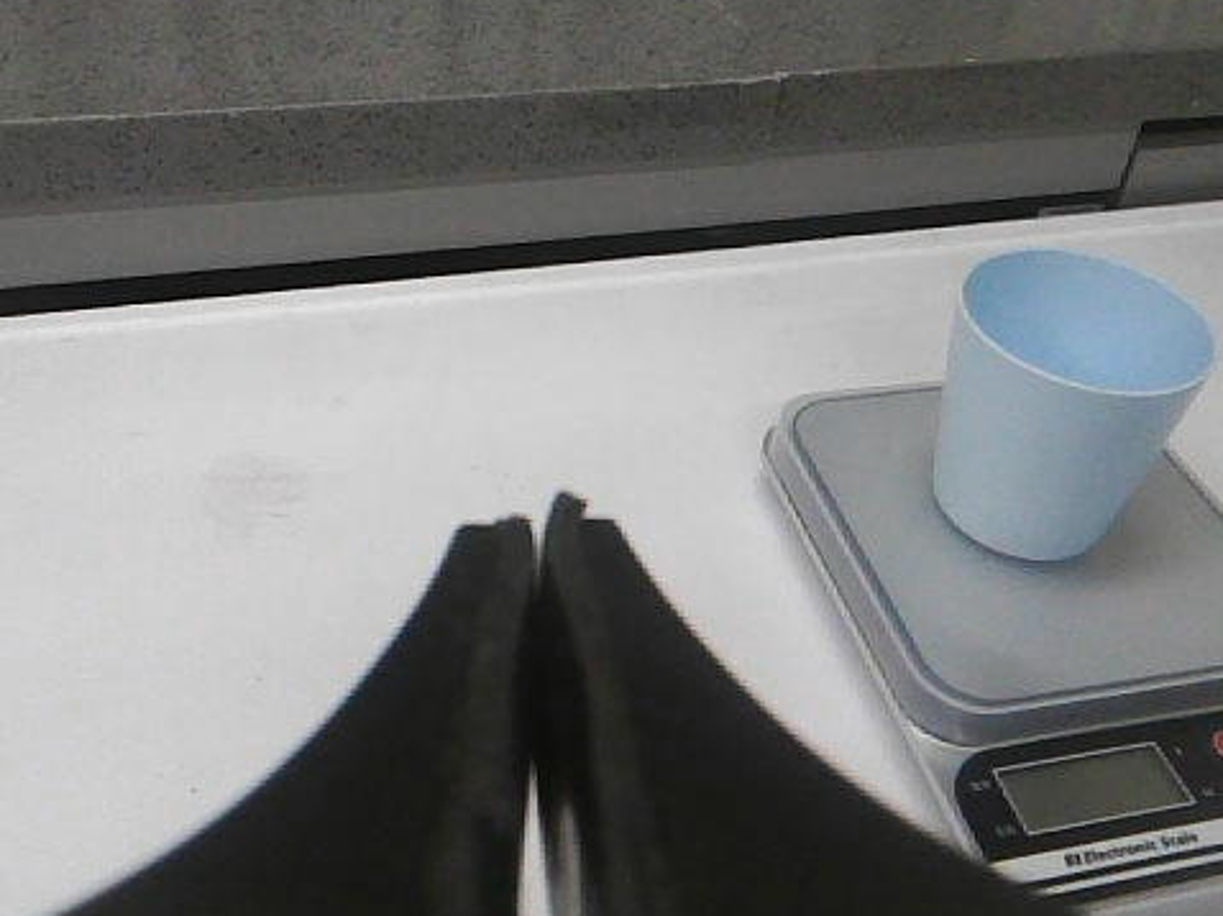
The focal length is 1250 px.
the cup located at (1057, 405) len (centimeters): 10.2
